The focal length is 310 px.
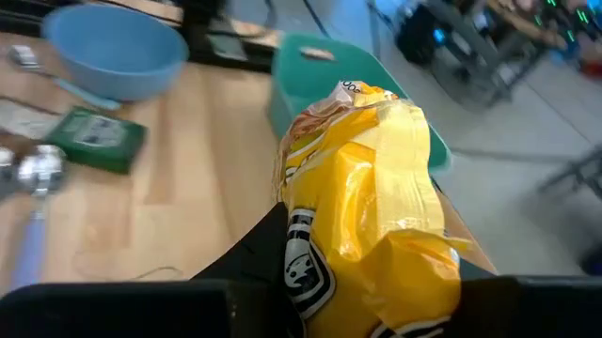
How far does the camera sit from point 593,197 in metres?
2.839

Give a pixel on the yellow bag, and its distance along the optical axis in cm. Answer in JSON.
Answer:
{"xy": [315, 258], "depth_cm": 6.7}

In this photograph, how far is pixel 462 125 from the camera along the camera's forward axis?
9.228 ft

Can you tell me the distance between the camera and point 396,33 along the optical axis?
3653 millimetres

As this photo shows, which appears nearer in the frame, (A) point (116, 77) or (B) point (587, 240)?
(A) point (116, 77)

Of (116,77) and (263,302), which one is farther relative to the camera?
(116,77)

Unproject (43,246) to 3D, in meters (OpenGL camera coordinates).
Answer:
(-0.227, -0.071, -0.269)

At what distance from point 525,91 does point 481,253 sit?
467.1 centimetres

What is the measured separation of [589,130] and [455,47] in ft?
7.548

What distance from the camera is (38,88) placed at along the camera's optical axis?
37.1 centimetres

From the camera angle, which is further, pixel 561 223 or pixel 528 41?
pixel 528 41

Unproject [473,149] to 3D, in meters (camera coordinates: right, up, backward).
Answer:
(1.486, 0.148, -2.595)

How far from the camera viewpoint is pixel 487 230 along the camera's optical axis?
1.970 meters

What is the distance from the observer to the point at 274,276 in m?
0.063

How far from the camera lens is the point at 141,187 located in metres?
0.341

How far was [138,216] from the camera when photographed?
319 mm

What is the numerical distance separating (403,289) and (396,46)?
3.886 meters

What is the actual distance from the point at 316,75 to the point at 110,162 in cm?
34.8
